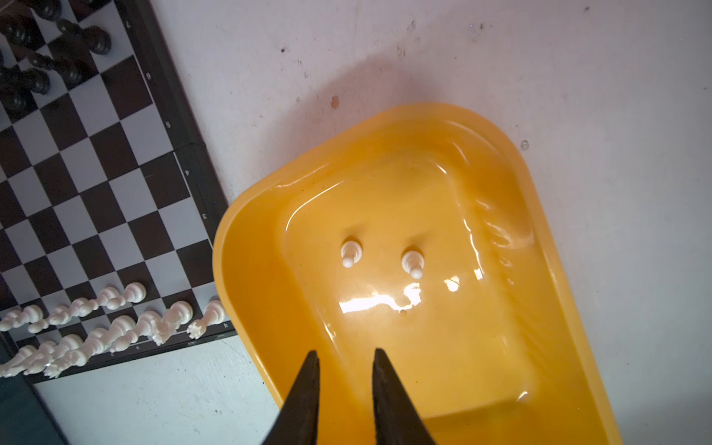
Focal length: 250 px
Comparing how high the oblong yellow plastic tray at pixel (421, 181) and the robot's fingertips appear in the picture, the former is higher.
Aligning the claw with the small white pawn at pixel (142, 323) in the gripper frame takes 16.3 centimeters to the left and 7.4 centimeters down.
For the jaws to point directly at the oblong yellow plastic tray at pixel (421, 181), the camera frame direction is up.
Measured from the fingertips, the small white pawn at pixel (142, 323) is 19.9 centimeters away.
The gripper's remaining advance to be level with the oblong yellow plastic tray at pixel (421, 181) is 10.1 centimeters.
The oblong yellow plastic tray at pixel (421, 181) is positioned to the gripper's right.
